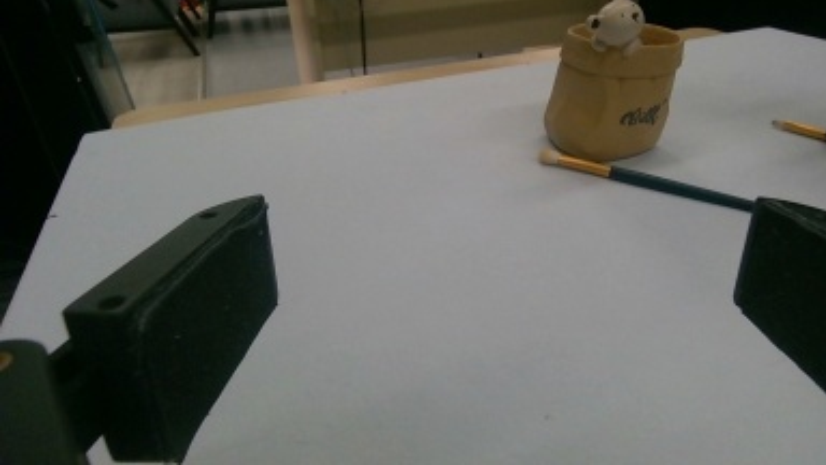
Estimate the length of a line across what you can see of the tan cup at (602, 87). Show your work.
Physical size ≈ 7.6 cm
Endpoints: (554, 75), (667, 104)
Size in pixels = √((667 − 554)² + (104 − 75)²) = 117 px
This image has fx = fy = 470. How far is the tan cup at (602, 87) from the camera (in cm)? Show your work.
Distance from the camera = focal length × physical size ÷ size in pixels = 470 × 7.6 ÷ 117 = 30.5 cm
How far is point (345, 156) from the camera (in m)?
0.326
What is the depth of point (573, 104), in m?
0.308
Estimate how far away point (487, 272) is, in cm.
22.7
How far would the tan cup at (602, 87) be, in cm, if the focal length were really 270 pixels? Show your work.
Distance from the camera = focal length × physical size ÷ size in pixels = 270 × 7.6 ÷ 117 = 17.5 cm
